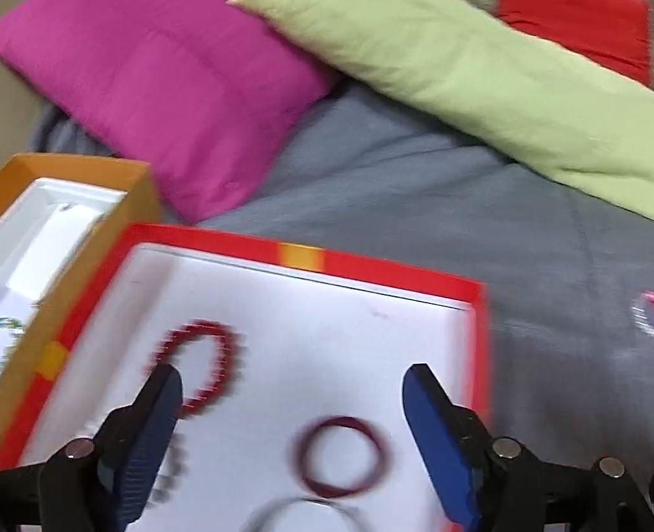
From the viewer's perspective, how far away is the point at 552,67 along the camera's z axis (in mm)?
386

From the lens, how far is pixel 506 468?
0.227 ft

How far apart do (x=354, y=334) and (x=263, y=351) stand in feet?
0.193

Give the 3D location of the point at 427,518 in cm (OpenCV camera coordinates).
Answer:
(5.7, 13.3, 17.4)

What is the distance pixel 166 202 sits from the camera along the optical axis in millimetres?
326

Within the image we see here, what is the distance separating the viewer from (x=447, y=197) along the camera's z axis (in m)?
0.355

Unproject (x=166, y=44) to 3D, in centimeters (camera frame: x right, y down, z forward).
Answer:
(-14.8, -21.3, 31.1)

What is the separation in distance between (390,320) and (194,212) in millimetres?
188

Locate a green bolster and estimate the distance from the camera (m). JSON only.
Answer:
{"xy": [482, 83], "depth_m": 0.346}

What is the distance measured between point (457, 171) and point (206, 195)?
0.817 ft

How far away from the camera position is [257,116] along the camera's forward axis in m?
0.360

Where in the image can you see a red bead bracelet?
(202, 361)

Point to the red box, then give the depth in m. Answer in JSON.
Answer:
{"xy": [392, 279], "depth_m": 0.261}

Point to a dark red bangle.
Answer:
[340, 457]

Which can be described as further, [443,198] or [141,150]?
[443,198]

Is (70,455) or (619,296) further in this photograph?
(619,296)

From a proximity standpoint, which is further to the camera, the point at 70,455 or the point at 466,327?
the point at 466,327

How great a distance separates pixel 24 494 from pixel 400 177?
1.206 ft

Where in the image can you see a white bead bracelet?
(170, 469)

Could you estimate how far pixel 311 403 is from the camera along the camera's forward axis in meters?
0.219

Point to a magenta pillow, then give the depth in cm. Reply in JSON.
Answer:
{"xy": [160, 71], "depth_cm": 30.7}

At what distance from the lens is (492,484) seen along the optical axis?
0.228 feet

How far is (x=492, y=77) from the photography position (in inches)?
13.52
